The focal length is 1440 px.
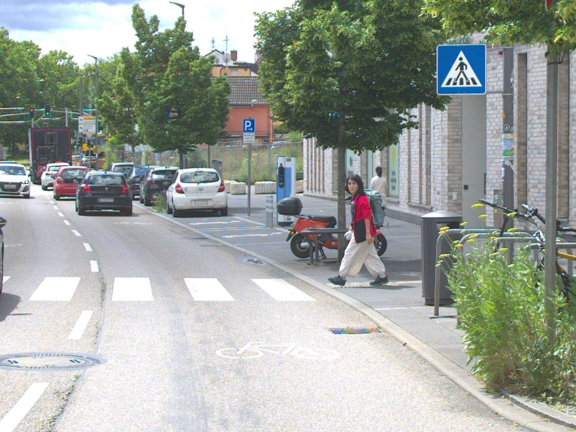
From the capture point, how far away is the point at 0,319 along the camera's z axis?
49.4 feet

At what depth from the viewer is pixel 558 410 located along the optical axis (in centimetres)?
911

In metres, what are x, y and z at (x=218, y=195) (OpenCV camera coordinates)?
(-2.15, -0.61, 44.43)

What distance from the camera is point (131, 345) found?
13.0 meters

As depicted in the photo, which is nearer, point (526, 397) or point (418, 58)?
point (526, 397)

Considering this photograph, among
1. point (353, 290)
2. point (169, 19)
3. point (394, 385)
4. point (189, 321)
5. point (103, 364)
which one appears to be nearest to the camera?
point (394, 385)

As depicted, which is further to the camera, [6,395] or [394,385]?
[394,385]

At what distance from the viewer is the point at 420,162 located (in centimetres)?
3774

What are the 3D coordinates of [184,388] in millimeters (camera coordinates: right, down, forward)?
(-740, 1227, 10304)

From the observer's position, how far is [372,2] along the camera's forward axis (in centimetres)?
2347

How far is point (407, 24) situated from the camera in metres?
22.5

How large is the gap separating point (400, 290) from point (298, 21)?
704 centimetres

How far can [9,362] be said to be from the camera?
11657 mm

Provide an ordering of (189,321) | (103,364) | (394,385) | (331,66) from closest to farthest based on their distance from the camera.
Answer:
1. (394,385)
2. (103,364)
3. (189,321)
4. (331,66)

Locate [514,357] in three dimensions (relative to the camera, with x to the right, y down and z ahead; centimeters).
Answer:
(158, 98, 996)

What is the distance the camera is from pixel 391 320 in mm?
15118

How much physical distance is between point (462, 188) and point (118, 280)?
1310 cm

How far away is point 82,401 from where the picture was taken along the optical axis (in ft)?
32.4

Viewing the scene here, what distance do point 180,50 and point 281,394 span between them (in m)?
41.0

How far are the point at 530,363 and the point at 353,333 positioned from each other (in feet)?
15.4

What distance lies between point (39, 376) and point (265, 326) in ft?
14.0

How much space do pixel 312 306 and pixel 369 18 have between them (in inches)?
365

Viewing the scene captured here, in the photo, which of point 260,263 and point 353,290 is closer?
point 353,290
